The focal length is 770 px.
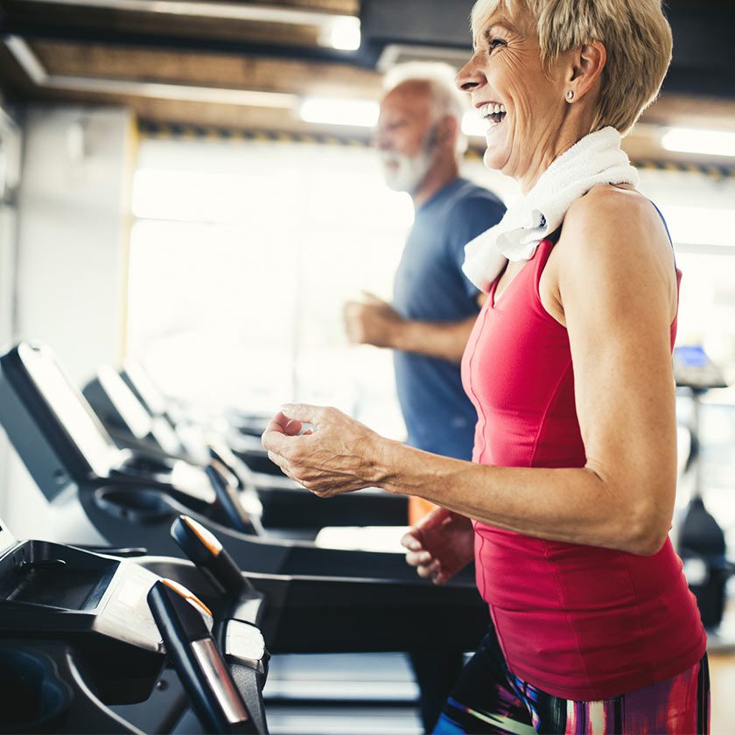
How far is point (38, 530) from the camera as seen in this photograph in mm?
5777

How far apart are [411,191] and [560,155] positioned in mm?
1415

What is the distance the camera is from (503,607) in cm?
105

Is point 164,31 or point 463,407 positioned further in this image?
point 164,31

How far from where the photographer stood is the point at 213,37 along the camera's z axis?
445 cm

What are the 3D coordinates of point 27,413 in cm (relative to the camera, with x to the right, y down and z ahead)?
(-79, 11, 178)

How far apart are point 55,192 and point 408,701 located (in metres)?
4.54

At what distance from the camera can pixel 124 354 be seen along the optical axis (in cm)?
597

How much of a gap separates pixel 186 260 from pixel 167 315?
1.61ft

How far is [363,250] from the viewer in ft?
21.1

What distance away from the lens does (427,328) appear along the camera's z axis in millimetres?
1942

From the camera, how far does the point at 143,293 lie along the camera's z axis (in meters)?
6.23

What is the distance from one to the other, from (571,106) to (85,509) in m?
1.46

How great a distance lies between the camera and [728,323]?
6625 millimetres

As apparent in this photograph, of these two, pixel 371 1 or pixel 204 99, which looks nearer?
pixel 371 1

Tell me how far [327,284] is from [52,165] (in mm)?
2286

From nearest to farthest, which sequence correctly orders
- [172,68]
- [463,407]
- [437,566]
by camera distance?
[437,566], [463,407], [172,68]

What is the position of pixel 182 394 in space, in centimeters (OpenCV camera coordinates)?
(-157, 23, 652)

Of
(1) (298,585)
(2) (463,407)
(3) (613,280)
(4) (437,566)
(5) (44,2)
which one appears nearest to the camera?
(3) (613,280)

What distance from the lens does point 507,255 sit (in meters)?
1.00

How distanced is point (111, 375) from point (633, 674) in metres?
2.59

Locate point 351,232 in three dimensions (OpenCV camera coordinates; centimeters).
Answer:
(-13, -111, 632)

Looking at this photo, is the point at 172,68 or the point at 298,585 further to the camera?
the point at 172,68
